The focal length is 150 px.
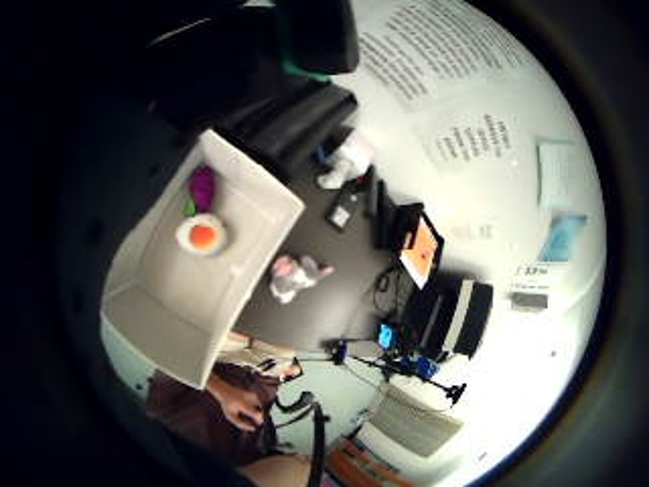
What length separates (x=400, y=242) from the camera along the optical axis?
22.83 inches

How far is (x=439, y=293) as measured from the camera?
96.6cm

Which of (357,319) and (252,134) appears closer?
(252,134)

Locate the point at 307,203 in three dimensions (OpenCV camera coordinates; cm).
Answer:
(-7.1, -9.8, 48.1)

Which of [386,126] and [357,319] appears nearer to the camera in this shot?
[386,126]

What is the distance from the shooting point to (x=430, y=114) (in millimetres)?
277

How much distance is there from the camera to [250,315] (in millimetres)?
377

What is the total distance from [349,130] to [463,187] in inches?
17.70

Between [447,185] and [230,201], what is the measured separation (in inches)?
27.29

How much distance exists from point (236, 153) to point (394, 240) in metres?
0.612

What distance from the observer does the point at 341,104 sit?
1.024 ft

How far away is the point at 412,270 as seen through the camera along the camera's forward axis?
61.8cm

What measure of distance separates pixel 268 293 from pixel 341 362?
1.179 feet

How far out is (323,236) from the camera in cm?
50.9

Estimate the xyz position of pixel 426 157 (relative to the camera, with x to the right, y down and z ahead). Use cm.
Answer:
(31.4, -25.0, 40.5)

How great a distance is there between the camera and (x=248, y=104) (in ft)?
0.668

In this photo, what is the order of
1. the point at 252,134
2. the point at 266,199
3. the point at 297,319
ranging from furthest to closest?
the point at 297,319
the point at 266,199
the point at 252,134

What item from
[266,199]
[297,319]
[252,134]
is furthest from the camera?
[297,319]

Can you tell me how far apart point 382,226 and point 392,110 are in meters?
0.411

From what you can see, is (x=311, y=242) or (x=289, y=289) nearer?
(x=289, y=289)

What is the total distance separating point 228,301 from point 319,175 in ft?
1.474

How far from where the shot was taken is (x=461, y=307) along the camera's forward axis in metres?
0.756

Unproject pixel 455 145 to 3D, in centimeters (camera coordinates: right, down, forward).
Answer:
(35.5, -25.3, 30.7)
